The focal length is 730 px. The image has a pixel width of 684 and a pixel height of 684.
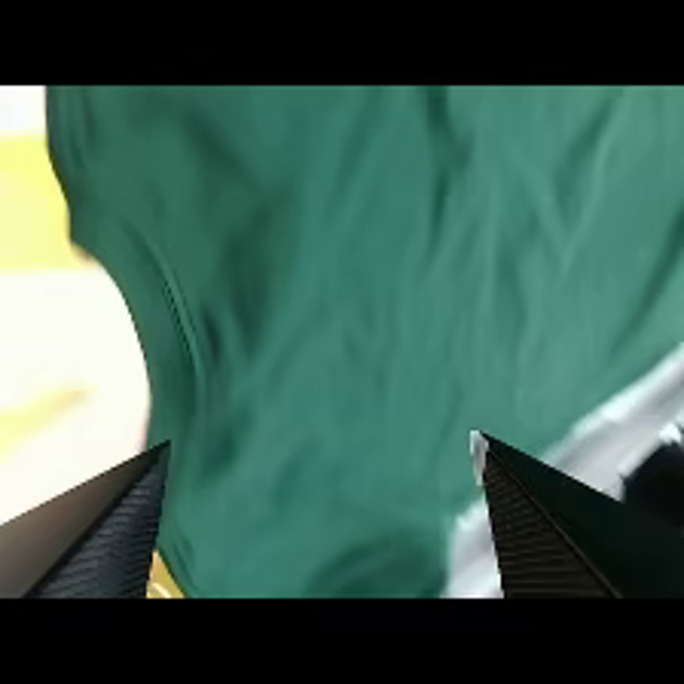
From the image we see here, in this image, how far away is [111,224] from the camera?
10.87 inches

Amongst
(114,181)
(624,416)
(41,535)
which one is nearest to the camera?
(41,535)

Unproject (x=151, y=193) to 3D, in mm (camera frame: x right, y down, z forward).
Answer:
(-65, -62, 283)

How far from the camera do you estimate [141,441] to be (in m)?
0.320

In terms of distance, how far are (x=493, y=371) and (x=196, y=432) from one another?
0.240 meters

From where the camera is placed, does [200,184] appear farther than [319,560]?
No

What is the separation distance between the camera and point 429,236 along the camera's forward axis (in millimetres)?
403

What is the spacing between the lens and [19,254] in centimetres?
25.7

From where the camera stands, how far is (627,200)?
0.546 m

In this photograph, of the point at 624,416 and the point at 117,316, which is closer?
the point at 117,316

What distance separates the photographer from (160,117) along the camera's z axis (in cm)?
27.5

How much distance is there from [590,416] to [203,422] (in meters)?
0.433

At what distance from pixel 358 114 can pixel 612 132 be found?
242mm

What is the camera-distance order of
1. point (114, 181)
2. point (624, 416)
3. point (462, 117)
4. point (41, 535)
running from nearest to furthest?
point (41, 535) → point (114, 181) → point (462, 117) → point (624, 416)

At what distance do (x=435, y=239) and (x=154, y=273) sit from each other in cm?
17.6

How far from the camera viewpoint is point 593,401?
64.5 cm

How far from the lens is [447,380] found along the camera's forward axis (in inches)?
18.30

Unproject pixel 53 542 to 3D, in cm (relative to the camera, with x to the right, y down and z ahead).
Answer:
(-3.0, 2.1, 8.3)

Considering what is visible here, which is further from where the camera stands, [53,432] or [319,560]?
[319,560]

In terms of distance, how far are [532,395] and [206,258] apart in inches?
13.13

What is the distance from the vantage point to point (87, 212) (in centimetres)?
26.8

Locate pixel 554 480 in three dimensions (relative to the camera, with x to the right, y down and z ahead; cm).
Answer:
(3.2, 1.7, 10.0)
